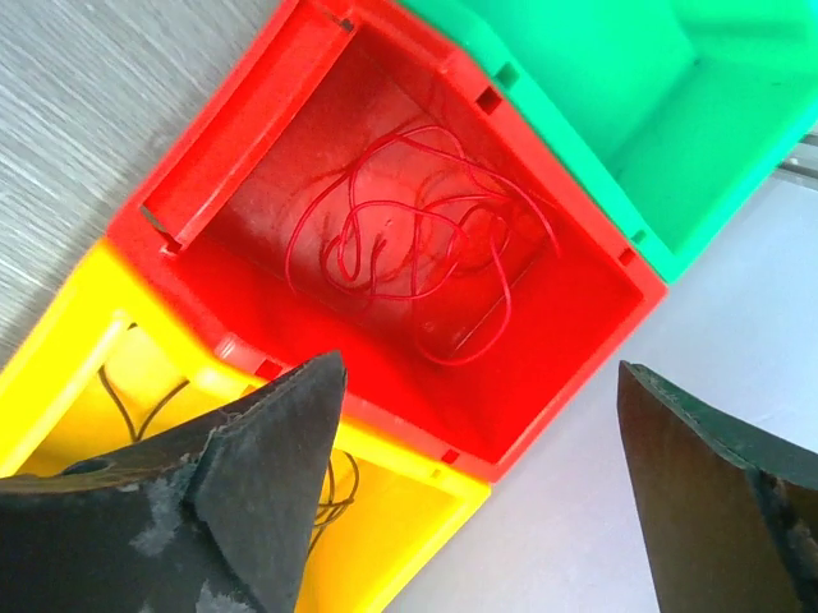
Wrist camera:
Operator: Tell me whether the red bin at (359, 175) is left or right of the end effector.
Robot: left
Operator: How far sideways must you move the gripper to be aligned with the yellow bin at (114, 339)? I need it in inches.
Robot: 5.0 inches left
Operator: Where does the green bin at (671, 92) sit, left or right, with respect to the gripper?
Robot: right
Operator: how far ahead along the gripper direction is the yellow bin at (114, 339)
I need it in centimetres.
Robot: 2.9 centimetres
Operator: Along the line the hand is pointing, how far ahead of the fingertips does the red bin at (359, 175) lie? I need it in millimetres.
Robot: 121 millimetres
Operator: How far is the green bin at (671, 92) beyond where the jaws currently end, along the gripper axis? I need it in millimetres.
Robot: 193 millimetres
